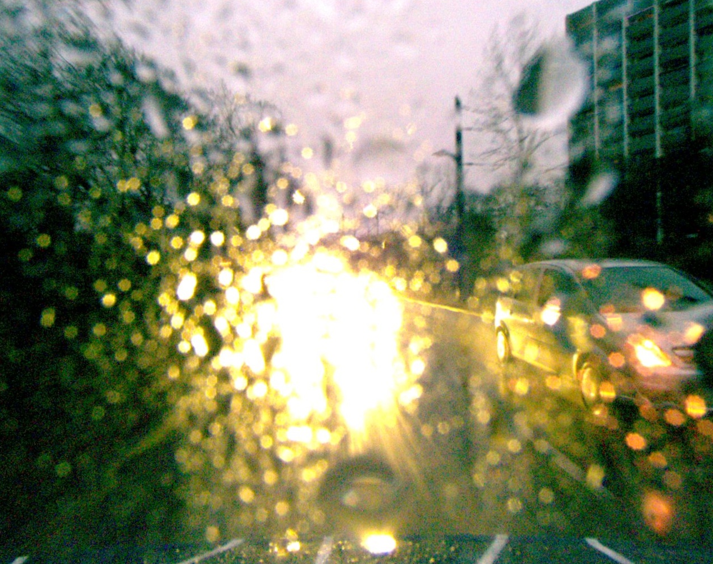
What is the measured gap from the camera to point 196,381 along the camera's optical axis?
7.51 m

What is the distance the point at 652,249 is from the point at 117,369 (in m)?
47.3

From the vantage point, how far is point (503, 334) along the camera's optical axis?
24.7 ft

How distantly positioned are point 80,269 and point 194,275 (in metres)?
9.58

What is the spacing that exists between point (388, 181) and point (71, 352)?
29.2 meters

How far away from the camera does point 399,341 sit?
1222cm

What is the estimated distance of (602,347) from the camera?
18.5ft

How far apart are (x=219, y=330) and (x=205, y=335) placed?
2.49 feet

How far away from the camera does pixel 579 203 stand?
4837 centimetres

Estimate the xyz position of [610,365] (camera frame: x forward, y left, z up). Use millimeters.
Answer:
(5631, -2696, -884)

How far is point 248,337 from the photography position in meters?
12.4

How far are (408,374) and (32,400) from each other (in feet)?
17.5

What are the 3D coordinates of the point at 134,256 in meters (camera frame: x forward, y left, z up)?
(20.01, 8.92, 1.04)

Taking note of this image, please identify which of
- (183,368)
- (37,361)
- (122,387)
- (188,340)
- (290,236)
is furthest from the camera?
(290,236)

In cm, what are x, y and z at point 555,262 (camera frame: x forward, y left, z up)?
(5728, -2156, 211)

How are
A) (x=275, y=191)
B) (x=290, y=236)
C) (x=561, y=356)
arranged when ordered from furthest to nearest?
(x=290, y=236) → (x=275, y=191) → (x=561, y=356)

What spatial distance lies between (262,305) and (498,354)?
16.8 metres

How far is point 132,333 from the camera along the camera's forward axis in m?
10.7

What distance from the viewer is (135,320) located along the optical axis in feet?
39.7

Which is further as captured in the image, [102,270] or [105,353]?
[102,270]

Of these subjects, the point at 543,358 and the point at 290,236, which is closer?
the point at 543,358

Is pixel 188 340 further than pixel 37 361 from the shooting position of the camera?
Yes

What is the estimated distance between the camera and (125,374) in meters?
7.56
